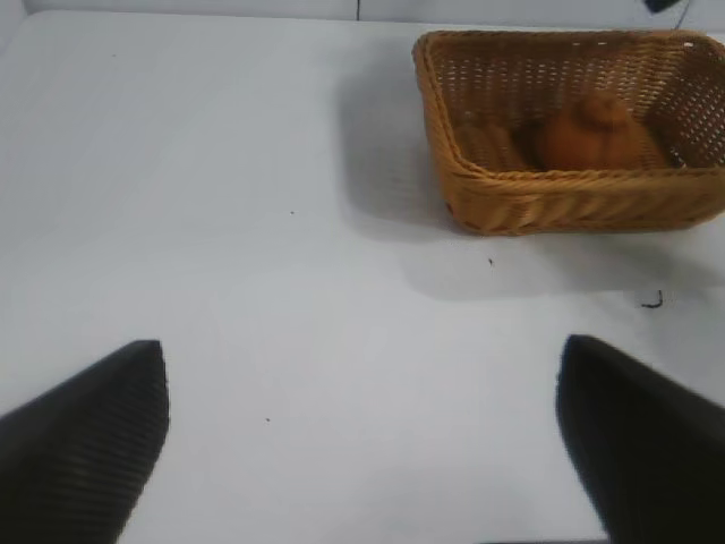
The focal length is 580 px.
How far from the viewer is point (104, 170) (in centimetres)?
50.5

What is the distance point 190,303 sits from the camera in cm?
42.7

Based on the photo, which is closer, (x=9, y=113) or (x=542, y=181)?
(x=542, y=181)

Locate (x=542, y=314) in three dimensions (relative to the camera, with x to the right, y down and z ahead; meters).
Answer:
(0.130, 0.043, 0.443)

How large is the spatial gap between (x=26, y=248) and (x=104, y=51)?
267 millimetres

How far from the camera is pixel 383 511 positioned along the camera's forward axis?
0.347m

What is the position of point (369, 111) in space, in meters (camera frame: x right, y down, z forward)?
(0.000, -0.145, 0.583)

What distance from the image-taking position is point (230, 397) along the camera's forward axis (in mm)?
384

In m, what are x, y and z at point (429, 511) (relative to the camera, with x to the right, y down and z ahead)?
(0.036, 0.150, 0.347)

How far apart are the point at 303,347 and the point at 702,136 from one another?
1.306 ft

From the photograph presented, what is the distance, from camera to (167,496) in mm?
345

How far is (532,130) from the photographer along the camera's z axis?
56.4cm

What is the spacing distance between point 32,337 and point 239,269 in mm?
146

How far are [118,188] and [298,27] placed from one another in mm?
300

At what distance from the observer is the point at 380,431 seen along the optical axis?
0.376 meters

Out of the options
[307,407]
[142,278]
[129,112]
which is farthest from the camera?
[129,112]

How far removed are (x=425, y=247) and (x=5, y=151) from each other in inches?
14.71

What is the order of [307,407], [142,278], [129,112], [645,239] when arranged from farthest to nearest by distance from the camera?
1. [129,112]
2. [645,239]
3. [142,278]
4. [307,407]

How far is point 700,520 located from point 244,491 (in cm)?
31.4

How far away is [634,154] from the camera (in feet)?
1.745

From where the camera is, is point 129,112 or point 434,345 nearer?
point 434,345

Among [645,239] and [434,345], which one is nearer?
[434,345]

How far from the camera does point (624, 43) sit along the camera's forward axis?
0.533 meters
